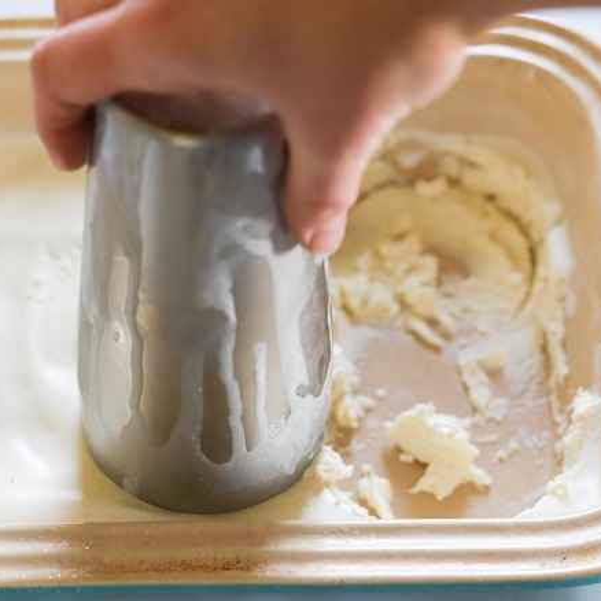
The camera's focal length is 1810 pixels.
the metal cocktail shaker_width: 7.5 cm
the metal cocktail shaker distance from lens: 54.6 cm
